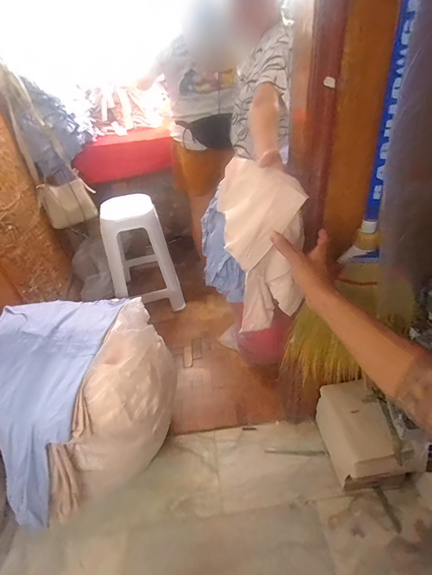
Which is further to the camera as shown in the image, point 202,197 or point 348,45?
point 202,197

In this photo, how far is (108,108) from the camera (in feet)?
5.869

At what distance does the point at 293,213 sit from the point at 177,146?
1.114 metres

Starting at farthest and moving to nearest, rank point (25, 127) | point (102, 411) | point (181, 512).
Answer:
point (25, 127), point (181, 512), point (102, 411)

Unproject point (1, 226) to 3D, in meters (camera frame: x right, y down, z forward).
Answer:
(-0.804, -0.229, 1.141)

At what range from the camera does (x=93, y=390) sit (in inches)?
33.10

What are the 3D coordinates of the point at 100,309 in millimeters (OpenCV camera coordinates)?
(-417, 78, 1099)

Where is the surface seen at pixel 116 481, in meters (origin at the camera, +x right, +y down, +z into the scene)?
(-0.352, 0.687, 1.079)

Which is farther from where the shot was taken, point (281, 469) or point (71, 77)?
point (71, 77)

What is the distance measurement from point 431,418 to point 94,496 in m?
1.131

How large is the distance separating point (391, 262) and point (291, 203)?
28.9 cm

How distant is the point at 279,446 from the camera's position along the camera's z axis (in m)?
1.145

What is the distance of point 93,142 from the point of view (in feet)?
5.892

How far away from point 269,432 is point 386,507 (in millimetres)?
421

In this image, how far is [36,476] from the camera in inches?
33.15

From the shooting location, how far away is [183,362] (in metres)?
1.520

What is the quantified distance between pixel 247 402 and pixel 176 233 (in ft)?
5.302

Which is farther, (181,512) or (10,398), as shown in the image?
(181,512)

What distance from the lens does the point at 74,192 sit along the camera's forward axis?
1.604 metres

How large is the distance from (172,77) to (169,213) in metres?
1.143

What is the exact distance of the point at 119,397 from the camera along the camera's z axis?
84.5 cm

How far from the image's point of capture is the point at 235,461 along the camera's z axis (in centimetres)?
112.4

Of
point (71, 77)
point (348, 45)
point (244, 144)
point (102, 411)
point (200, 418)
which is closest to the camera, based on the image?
point (348, 45)
